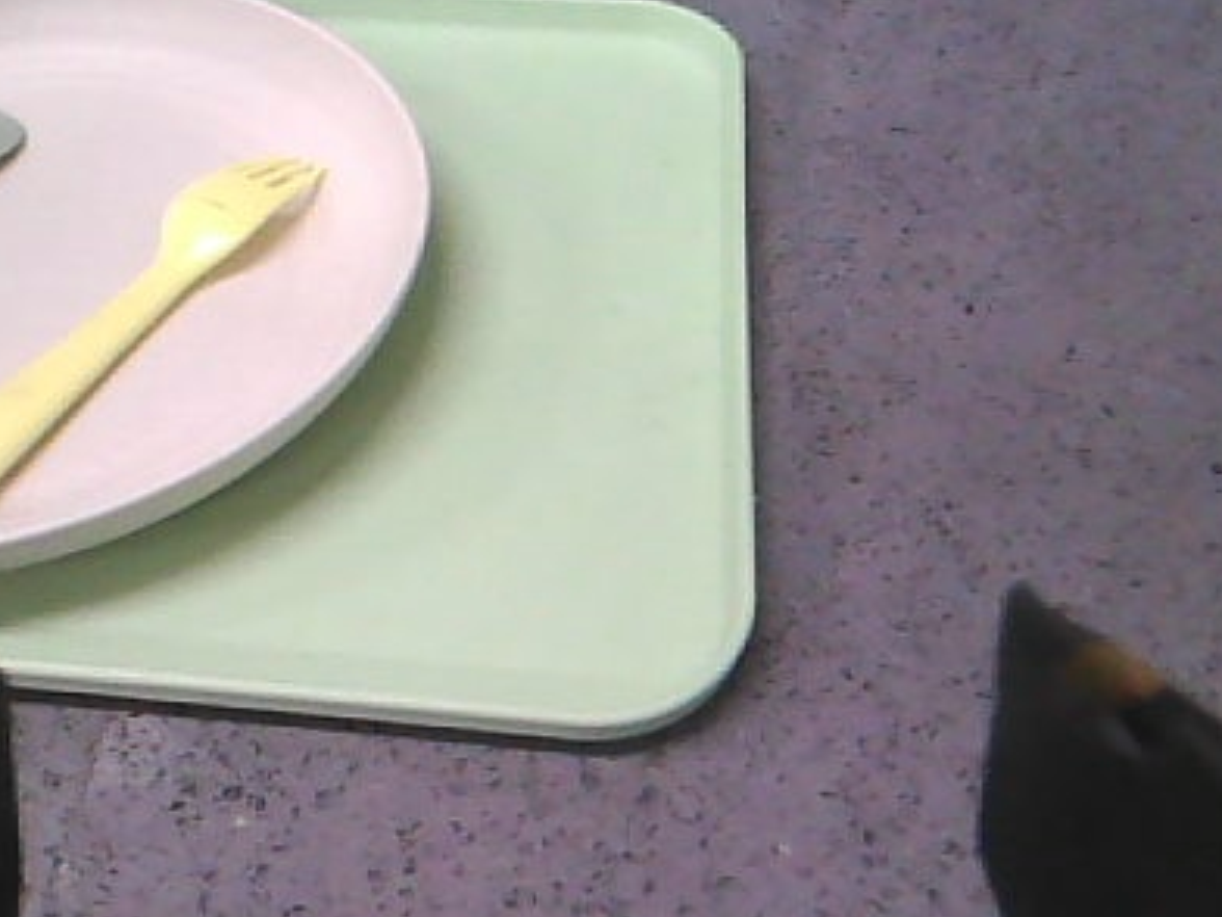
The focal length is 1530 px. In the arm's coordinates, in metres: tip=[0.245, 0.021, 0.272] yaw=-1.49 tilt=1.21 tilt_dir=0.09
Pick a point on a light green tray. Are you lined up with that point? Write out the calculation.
Light green tray: pixel (506, 538)
Where the gripper would land, going straight down: below the image
Offset right in the image ≈ -0.001 m
Offset up in the image ≈ 0.155 m
Image right, in the arm's axes = (cos(yaw), sin(yaw)) = (cos(-1.49), sin(-1.49)) = (0.081, -0.997)
Image up, in the arm's axes = (-sin(yaw), cos(yaw)) = (0.997, 0.081)
Move = offset right × image right + offset up × image up = -0.001 × (0.081, -0.997) + 0.155 × (0.997, 0.081) = (0.154, 0.014) m
New position = tip + move = (0.245, 0.021) + (0.154, 0.014) = (0.399, 0.035) m
Distance to move = √(0.154² + 0.014²) = 0.155 m
Lined up (within 0.02 m)? 0.155 ≥ 0.02, so no
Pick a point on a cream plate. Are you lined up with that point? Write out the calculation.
Cream plate: pixel (144, 85)
Where the gripper would land, going straight down: below the image
Offset right in the image ≈ -0.101 m
Offset up in the image ≈ 0.322 m
Image right, in the arm's axes = (cos(yaw), sin(yaw)) = (cos(-1.49), sin(-1.49)) = (0.081, -0.997)
Image up, in the arm's axes = (-sin(yaw), cos(yaw)) = (0.997, 0.081)
Move = offset right × image right + offset up × image up = -0.101 × (0.081, -0.997) + 0.322 × (0.997, 0.081) = (0.313, 0.127) m
New position = tip + move = (0.245, 0.021) + (0.313, 0.127) = (0.558, 0.148) m
Distance to move = √(0.313² + 0.127²) = 0.338 m
Lined up (within 0.02 m)? 0.338 ≥ 0.02, so no
